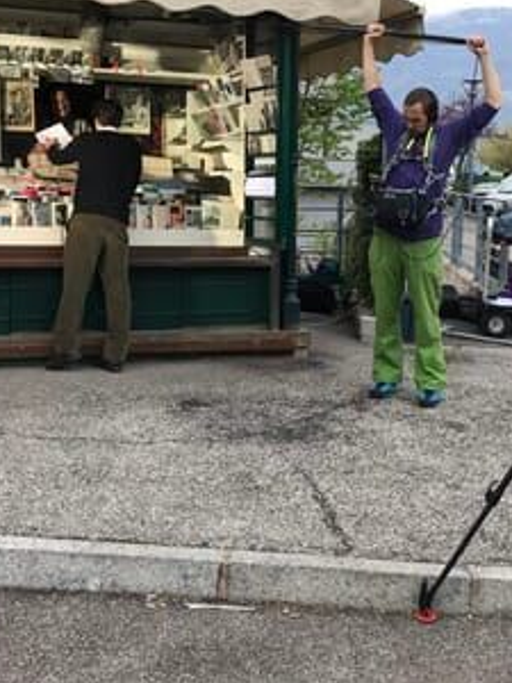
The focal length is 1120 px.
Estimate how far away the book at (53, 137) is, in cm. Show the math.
Edge pixels: (35, 137), (73, 137)
Actual span ≈ 27.4 cm
Span in the image = 73 - 35 = 38 px
Distance = focal length · actual span / span in the image = 1120 · 27.4 / 38 = 807.6 cm
